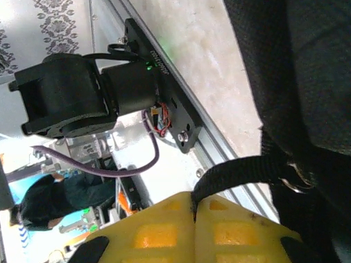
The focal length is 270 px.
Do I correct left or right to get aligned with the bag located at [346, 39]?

right

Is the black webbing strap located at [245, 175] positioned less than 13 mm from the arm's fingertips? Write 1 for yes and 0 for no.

0

